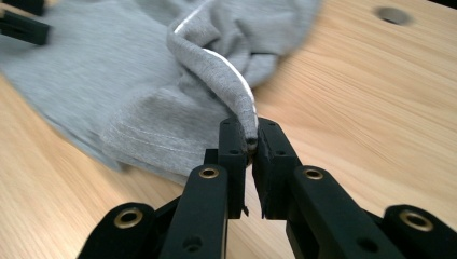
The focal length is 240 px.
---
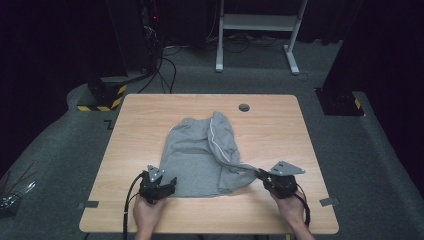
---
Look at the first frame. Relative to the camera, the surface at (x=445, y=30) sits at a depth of 30.7 cm.
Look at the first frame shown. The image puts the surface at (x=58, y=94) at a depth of 21.4 cm.
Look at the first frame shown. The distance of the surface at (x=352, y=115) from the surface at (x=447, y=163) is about 8.1 cm.
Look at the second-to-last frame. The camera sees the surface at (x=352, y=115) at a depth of 21.5 cm.
